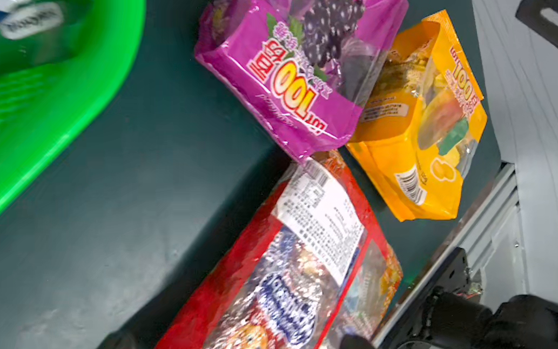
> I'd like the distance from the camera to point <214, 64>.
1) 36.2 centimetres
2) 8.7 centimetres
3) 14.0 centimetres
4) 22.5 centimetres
4) 22.5 centimetres
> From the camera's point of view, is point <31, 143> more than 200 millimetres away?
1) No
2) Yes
1) No
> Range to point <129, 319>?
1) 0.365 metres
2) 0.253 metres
2) 0.253 metres
